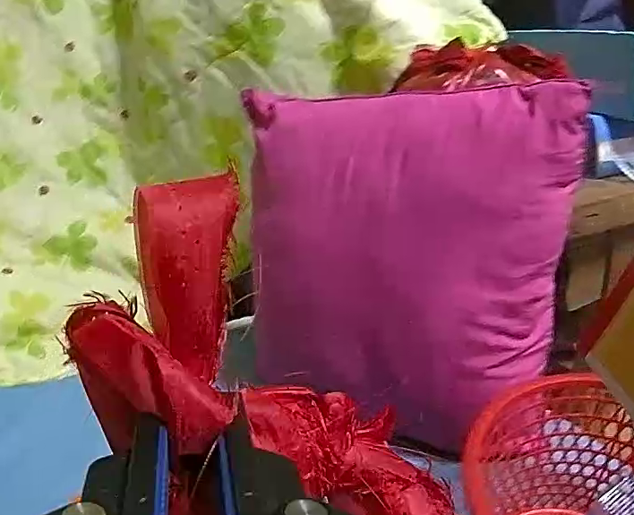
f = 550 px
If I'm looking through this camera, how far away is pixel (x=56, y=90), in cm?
It's roughly 95.7 cm from the lens.
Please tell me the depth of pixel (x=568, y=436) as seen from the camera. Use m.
I'd say 0.450 m.
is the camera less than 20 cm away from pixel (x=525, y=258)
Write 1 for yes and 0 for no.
0
